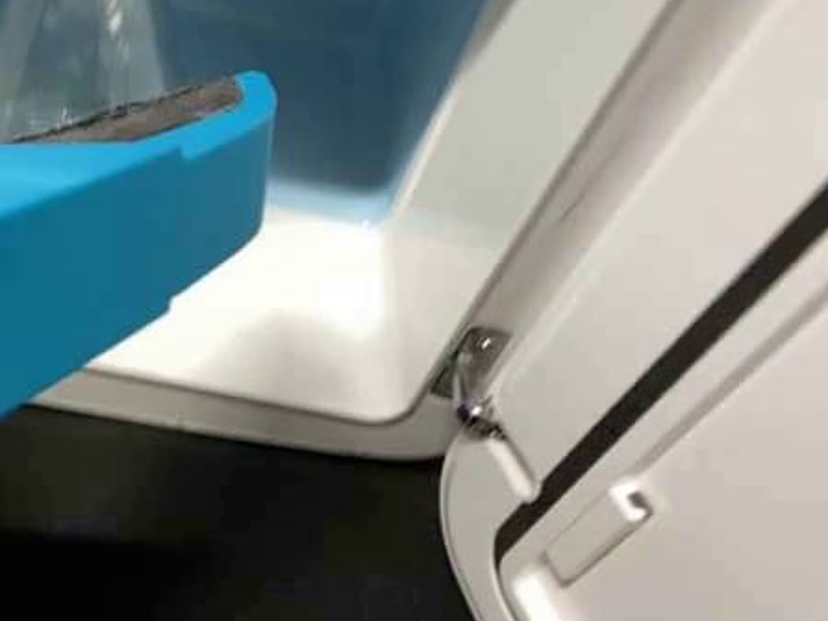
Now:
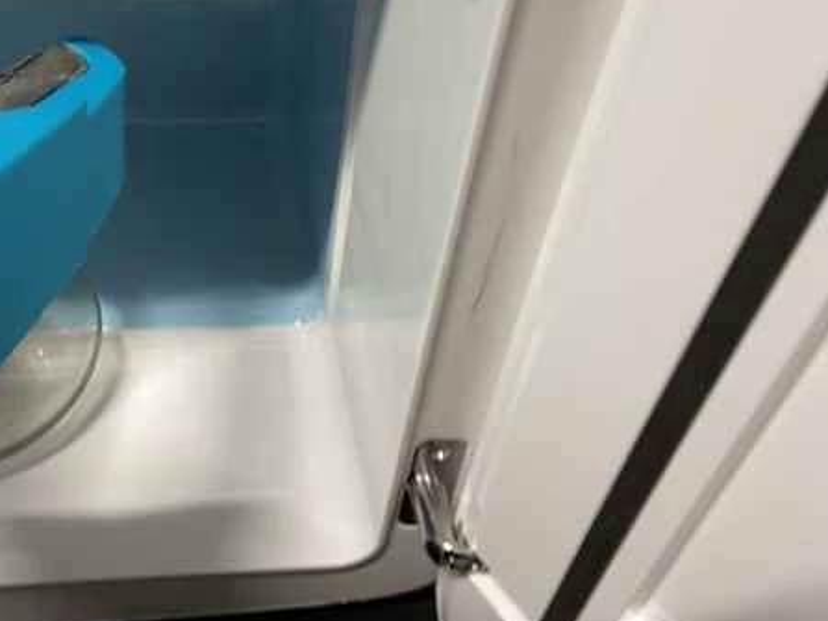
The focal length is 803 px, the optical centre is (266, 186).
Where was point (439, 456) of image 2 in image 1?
[484, 344]
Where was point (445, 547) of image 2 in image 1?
[473, 412]
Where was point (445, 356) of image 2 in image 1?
[522, 256]
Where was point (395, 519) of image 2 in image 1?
[427, 391]
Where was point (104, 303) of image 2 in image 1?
hidden
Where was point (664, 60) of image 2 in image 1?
[807, 34]
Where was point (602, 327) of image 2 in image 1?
[682, 244]
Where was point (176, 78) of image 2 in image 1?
out of view
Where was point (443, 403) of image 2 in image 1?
[506, 296]
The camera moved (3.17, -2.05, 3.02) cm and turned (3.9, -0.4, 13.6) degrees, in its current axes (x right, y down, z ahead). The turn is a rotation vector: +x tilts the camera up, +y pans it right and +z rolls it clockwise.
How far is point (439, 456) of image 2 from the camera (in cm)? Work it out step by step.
In image 1: (484, 344)
Lens distortion: small
Corrected for the turn = (484, 344) rotated by (-3.9, 0.4, -13.6) degrees = (531, 344)
Shift in y = 344 - 456 = -112 px
Pixels from centre = 344 - 186 = 158 px
Depth = (focal length × move down - pixels from centre × move ahead) / shift = (803 × (-2.05) - 158 × 3.02) / (-112) = (-1646.15 - 477.16) / (-112) = -2123.31 / (-112) = 19.0 cm
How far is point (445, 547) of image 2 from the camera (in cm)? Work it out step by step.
In image 1: (473, 412)
Lens distortion: small
Corrected for the turn = (473, 412) rotated by (-3.9, 0.4, -13.6) degrees = (538, 415)
Shift in y = 415 - 547 = -132 px
Pixels from centre = 415 - 186 = 229 px
Depth = (focal length × move down - pixels from centre × move ahead) / shift = (803 × (-2.05) - 229 × 3.02) / (-132) = (-1646.15 - 691.58) / (-132) = -2337.73 / (-132) = 17.7 cm
